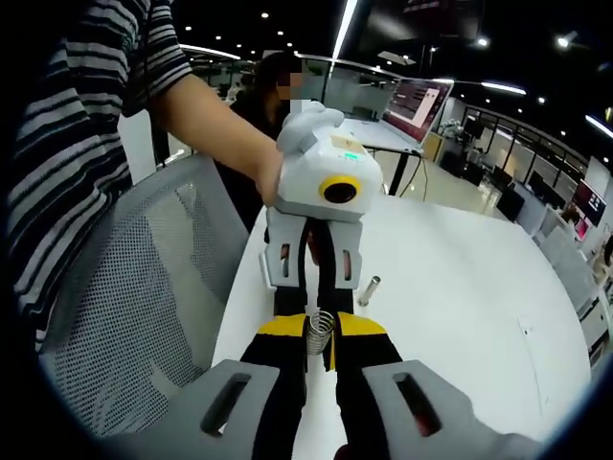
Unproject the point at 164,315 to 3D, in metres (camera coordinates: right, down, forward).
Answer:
(-0.175, 0.104, 0.172)

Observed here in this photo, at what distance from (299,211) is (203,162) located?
0.206 m

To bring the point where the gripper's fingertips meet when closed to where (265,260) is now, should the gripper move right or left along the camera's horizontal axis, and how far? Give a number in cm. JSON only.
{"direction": "left", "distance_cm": 4.0}

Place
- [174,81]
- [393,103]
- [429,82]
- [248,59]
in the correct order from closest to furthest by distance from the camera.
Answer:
[174,81], [429,82], [393,103], [248,59]

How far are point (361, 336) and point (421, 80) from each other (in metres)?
0.782

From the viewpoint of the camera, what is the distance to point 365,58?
4.042 meters

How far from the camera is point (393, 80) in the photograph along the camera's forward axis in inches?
169.25

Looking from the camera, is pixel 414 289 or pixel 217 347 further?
pixel 414 289

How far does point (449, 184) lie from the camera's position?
3521 millimetres

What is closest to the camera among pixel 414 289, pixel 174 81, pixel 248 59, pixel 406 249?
pixel 174 81

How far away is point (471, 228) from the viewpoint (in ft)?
1.669

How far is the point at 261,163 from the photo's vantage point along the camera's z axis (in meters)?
0.200

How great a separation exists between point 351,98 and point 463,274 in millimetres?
5714

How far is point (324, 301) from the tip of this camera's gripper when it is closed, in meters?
0.029

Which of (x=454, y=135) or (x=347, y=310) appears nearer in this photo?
(x=347, y=310)

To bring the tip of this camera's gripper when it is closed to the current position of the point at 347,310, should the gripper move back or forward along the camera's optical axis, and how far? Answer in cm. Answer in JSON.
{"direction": "forward", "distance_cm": 2.6}

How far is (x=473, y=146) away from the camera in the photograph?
3610mm

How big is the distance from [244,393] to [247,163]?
0.693 ft

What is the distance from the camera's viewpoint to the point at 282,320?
0.100 metres

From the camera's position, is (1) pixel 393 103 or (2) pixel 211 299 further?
(1) pixel 393 103

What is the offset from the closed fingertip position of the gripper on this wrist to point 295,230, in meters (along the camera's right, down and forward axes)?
(-0.018, -0.059, 0.033)

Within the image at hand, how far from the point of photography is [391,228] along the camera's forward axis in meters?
0.442

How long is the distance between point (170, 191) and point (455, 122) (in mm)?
6126

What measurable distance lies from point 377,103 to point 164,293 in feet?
19.747

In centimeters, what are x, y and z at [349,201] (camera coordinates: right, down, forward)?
(2.5, -1.8, 14.1)

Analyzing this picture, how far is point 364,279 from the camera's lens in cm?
31.4

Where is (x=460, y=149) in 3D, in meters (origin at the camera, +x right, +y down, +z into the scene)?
(3.675, -1.934, 3.860)
